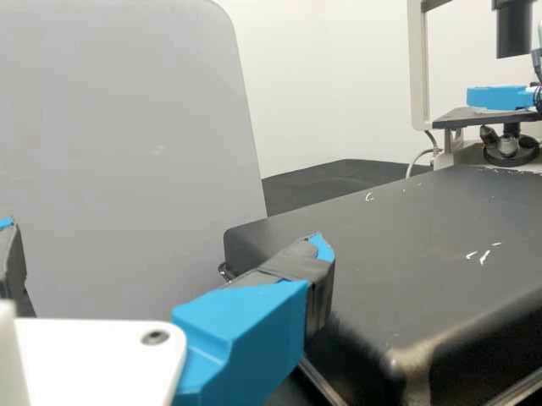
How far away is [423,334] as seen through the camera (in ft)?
0.637

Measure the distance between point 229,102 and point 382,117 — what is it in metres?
0.955

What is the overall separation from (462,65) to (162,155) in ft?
2.997

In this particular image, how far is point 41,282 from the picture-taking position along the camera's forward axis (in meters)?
0.354

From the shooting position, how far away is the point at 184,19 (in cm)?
39.2

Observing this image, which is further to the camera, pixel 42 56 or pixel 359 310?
pixel 42 56

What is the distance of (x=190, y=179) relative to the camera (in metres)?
0.414

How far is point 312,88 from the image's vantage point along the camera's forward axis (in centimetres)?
136.2

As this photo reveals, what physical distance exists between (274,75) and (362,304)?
1161mm

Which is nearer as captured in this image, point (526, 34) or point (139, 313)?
point (139, 313)

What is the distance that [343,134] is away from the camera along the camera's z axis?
1.423 m

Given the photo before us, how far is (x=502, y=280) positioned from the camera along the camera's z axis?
0.767ft

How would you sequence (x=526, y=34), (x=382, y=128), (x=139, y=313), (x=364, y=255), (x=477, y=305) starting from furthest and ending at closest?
(x=382, y=128), (x=526, y=34), (x=139, y=313), (x=364, y=255), (x=477, y=305)

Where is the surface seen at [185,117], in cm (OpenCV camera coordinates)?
(-8.9, -9.2, 40.4)

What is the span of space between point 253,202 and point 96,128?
187 millimetres

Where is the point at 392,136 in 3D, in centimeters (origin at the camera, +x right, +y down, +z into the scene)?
(40.6, -22.3, 125.1)

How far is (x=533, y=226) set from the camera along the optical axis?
0.993ft
